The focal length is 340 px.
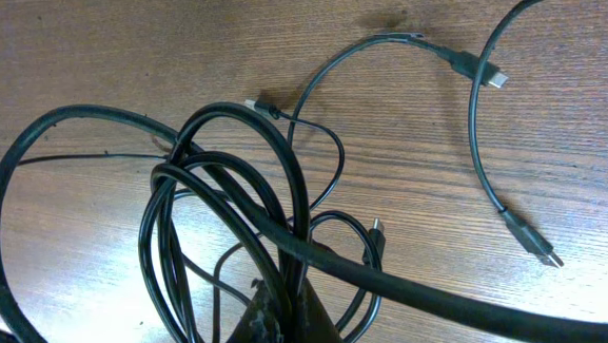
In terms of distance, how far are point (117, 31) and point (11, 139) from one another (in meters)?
0.218

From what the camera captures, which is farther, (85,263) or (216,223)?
(85,263)

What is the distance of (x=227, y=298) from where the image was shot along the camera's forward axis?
1.065 ft

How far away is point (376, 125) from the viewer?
244mm

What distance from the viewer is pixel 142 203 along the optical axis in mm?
337

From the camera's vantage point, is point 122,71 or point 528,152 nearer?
point 528,152

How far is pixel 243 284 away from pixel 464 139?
221 mm

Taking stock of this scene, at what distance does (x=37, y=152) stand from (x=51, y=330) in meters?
0.245

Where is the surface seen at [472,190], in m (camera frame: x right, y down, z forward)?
(0.112, 0.013, 0.232)

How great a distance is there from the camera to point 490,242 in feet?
0.771

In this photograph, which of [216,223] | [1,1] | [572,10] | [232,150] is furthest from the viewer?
[1,1]

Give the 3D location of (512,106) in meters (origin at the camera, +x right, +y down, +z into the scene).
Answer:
(0.128, -0.040, 0.214)

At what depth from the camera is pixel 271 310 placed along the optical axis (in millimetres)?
71

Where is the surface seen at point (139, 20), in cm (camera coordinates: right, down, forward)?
(-14.6, -13.3, 29.3)

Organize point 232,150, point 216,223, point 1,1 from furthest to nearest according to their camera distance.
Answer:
point 1,1 > point 216,223 > point 232,150

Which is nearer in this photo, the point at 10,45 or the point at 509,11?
the point at 509,11

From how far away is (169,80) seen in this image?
0.969ft

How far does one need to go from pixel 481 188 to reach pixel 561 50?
0.092 meters

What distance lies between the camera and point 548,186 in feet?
0.711

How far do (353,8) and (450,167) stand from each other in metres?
0.126

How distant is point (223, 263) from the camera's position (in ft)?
1.040

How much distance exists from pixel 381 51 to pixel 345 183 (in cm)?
9.7

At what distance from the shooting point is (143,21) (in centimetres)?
29.2
